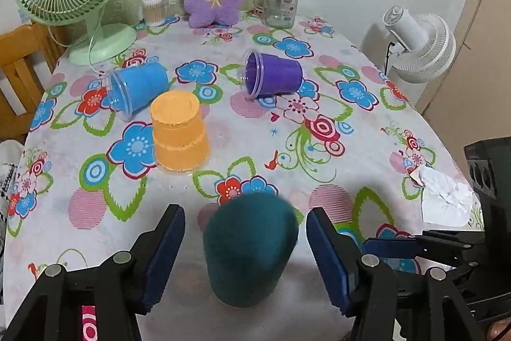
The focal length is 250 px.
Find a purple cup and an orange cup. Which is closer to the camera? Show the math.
Purple cup: at (274, 73), depth ≈ 33.9 cm
Orange cup: at (179, 132), depth ≈ 24.3 cm
Compare the depths: 24.3 < 33.9
Closer: orange cup
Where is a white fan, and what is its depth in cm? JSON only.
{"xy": [421, 45], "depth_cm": 62.6}
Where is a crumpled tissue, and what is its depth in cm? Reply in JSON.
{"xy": [443, 196], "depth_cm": 27.3}
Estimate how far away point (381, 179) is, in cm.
29.7
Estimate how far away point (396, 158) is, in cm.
32.1
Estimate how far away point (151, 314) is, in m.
0.186
